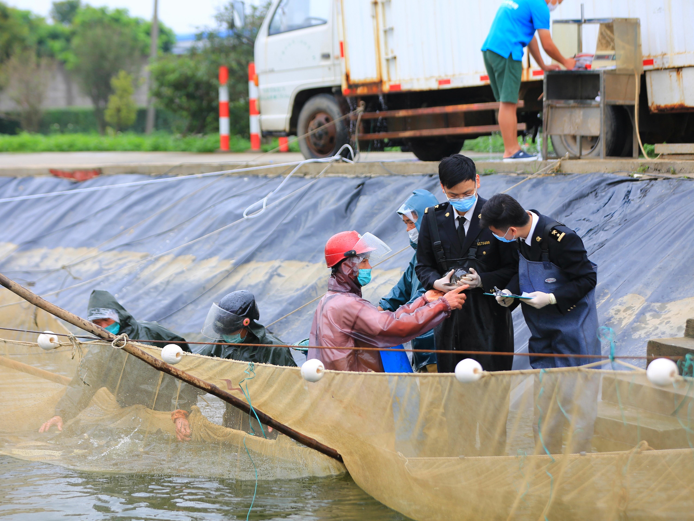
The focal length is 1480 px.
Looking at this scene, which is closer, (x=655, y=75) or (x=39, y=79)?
(x=655, y=75)

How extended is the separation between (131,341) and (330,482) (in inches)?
49.5

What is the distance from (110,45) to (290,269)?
165 feet

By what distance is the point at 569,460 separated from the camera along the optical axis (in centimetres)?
549

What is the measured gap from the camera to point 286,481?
7634 millimetres

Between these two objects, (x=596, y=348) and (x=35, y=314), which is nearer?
(x=596, y=348)

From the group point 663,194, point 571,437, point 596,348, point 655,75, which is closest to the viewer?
point 571,437

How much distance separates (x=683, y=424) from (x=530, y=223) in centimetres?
188

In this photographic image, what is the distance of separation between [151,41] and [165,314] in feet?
180

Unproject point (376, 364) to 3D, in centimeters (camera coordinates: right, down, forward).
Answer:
(15, 51, 731)

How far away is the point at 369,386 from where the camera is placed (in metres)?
6.40

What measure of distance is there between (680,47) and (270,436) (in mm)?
6722

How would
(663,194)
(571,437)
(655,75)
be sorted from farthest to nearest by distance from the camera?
(655,75) > (663,194) > (571,437)

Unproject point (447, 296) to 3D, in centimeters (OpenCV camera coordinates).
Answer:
(47, 17, 694)

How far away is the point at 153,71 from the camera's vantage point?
34706 mm

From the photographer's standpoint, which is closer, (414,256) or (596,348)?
(596,348)

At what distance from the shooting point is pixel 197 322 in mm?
14127

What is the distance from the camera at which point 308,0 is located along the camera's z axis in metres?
19.1

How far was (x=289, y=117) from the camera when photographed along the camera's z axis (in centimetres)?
1982

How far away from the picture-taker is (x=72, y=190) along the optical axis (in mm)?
21633

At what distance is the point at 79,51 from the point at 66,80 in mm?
10651

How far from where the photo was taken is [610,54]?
1280 cm

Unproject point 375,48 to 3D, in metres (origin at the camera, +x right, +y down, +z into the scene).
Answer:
(0.33, -2.50, 17.47)
